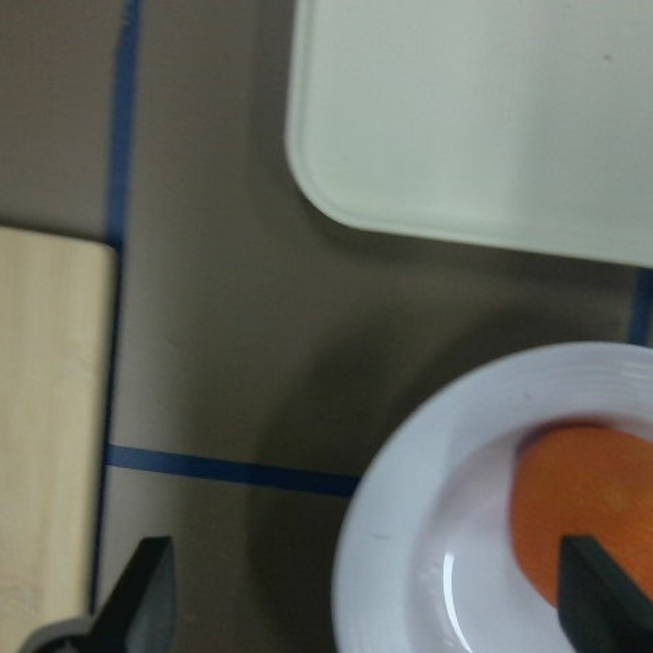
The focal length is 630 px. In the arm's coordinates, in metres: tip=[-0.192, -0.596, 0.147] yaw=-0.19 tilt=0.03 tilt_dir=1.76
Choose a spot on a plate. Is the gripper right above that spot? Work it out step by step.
Plate: pixel (430, 581)
Going straight down, the gripper lands at: (340, 423)
Offset right in the image ≈ 0.041 m
Offset up in the image ≈ -0.069 m
Image right, in the arm's axes = (cos(yaw), sin(yaw)) = (cos(-0.19), sin(-0.19)) = (0.982, -0.189)
Image up, in the arm's axes = (-sin(yaw), cos(yaw)) = (0.189, 0.982)
Move = offset right × image right + offset up × image up = 0.041 × (0.982, -0.189) + (-0.069) × (0.189, 0.982) = (0.027, -0.076) m
Goal = tip + move = (-0.192, -0.596) + (0.027, -0.076) = (-0.165, -0.672) m
Length of the move = √(0.027² + (-0.076)²) = 0.081 m
Lined up (within 0.02 m)? 0.081 ≥ 0.02, so no
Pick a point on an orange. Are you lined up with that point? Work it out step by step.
Orange: pixel (596, 482)
Going straight down, the gripper lands at: (340, 423)
Offset right in the image ≈ 0.105 m
Offset up in the image ≈ -0.015 m
Image right, in the arm's axes = (cos(yaw), sin(yaw)) = (cos(-0.19), sin(-0.19)) = (0.982, -0.189)
Image up, in the arm's axes = (-sin(yaw), cos(yaw)) = (0.189, 0.982)
Move = offset right × image right + offset up × image up = 0.105 × (0.982, -0.189) + (-0.015) × (0.189, 0.982) = (0.100, -0.035) m
Goal = tip + move = (-0.192, -0.596) + (0.100, -0.035) = (-0.092, -0.631) m
Length of the move = √(0.100² + (-0.035)²) = 0.106 m
Lined up (within 0.02 m)? 0.106 ≥ 0.02, so no
